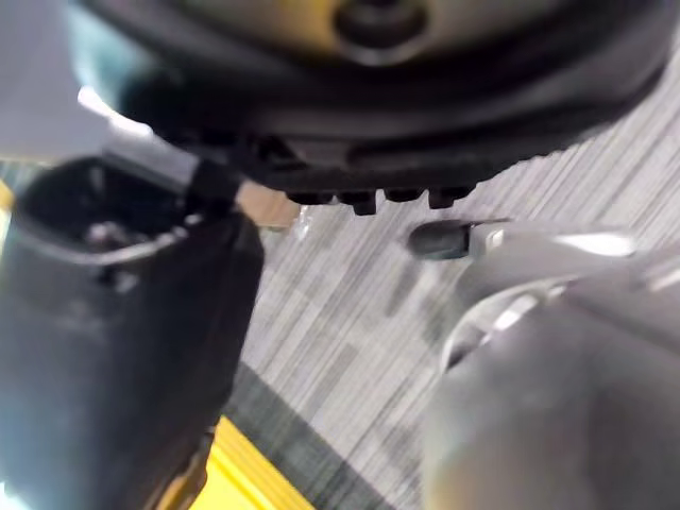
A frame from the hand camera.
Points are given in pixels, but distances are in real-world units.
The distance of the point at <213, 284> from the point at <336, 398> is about 68.9 cm.
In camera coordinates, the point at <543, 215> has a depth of 56.2 cm.
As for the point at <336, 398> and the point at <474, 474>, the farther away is the point at <336, 398>.
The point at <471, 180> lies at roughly 7.3 cm from the camera.
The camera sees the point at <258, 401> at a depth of 73.7 cm.
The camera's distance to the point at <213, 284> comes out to 5.4 cm.
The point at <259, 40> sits 4.0 cm from the camera.
